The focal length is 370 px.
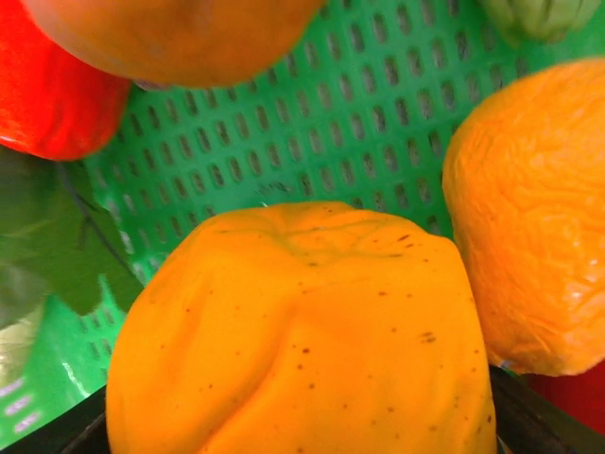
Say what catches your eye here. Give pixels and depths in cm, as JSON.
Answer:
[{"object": "big yellow fruit", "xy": [302, 341], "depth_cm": 6.0}, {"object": "orange fruit", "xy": [529, 218], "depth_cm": 7.5}]

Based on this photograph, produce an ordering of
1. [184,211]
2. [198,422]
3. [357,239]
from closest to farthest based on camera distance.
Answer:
[198,422] → [357,239] → [184,211]

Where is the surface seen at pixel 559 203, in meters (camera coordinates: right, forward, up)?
(0.050, 0.073, 0.005)

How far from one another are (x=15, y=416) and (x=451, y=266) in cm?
19.1

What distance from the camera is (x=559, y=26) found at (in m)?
0.075

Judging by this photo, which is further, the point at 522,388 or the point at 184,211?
the point at 184,211

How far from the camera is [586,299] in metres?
0.072

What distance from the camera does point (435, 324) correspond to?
64 mm

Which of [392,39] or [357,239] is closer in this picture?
[357,239]

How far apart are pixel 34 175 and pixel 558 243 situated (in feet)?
0.451

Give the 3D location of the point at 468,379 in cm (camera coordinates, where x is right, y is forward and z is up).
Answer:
(2.8, 6.3, -2.6)

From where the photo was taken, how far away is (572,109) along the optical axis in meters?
0.073

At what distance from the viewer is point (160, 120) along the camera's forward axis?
0.115 m

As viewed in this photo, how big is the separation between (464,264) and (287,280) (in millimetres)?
44

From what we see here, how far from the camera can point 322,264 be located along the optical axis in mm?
68

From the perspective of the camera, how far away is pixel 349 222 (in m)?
0.086

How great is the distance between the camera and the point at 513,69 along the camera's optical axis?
9.8 cm

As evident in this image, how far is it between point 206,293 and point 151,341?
12mm
